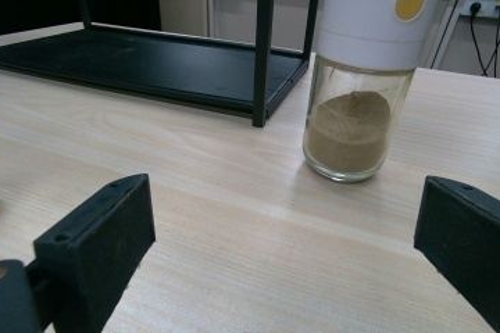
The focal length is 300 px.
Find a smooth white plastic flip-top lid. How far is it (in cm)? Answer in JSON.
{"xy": [372, 31], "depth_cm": 15.2}
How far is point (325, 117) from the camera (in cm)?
19.1
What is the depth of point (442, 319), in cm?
13.5
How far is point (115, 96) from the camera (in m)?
0.320
